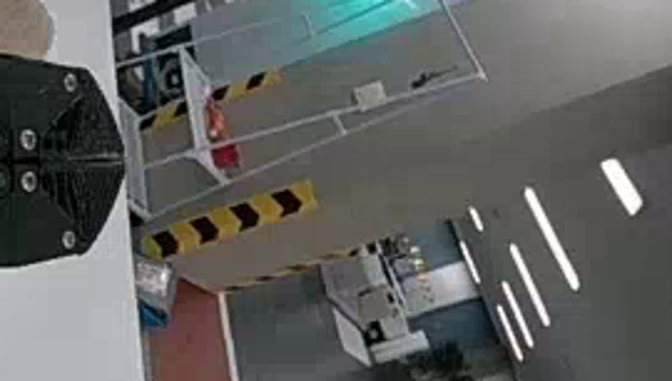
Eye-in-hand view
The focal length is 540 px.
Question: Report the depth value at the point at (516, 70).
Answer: 2239 mm

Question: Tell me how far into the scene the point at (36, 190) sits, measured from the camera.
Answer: 156 mm

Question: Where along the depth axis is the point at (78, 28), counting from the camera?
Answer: 612 mm

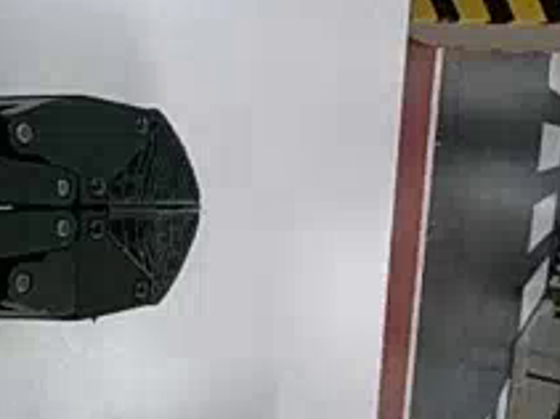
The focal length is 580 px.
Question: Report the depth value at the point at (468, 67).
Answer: 3414 mm

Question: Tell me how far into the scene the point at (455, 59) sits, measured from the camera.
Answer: 3173 mm

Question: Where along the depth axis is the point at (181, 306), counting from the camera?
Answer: 289 mm

